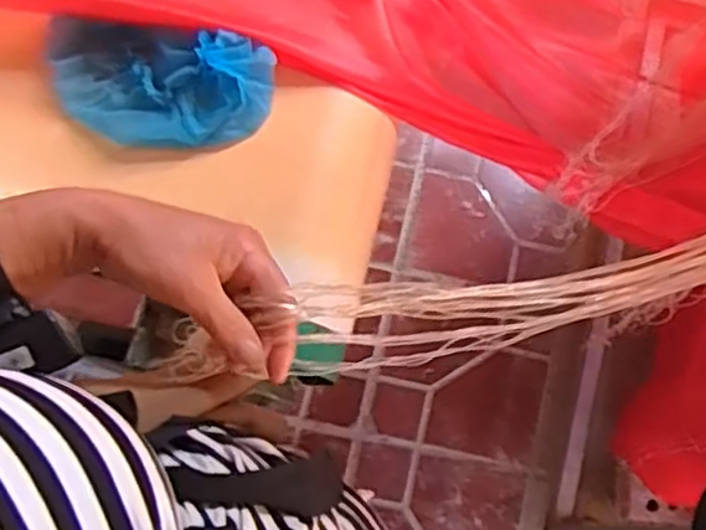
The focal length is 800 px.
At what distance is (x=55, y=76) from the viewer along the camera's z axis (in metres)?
0.737

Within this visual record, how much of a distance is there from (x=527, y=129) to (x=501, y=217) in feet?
1.824

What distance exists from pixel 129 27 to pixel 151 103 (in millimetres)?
69

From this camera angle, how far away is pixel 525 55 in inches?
36.16

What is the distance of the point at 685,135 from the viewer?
35.88 inches

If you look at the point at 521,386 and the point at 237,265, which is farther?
the point at 521,386

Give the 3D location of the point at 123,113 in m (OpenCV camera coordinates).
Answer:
(-0.199, -0.132, 0.725)

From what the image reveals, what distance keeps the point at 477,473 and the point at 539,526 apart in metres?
0.130

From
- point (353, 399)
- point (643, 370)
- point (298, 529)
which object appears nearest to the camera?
point (298, 529)

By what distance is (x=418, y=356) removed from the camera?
1.949 feet

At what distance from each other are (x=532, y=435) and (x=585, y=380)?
148 millimetres

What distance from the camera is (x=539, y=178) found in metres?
0.908

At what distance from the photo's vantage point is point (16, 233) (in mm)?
443

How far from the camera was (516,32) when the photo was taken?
0.920m

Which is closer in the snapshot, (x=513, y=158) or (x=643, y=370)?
(x=513, y=158)

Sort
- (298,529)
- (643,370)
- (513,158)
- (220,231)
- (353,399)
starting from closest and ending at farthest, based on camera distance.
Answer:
1. (298,529)
2. (220,231)
3. (513,158)
4. (643,370)
5. (353,399)

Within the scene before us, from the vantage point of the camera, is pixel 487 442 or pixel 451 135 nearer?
pixel 451 135

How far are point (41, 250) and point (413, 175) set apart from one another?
1039 mm

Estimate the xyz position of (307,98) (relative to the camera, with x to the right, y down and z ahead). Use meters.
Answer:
(-0.040, -0.151, 0.738)

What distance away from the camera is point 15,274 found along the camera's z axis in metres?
0.449

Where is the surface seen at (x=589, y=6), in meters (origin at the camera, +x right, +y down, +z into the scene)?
(0.303, -0.328, 1.006)

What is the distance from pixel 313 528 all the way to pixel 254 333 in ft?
0.391

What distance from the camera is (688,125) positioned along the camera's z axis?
91.3 cm
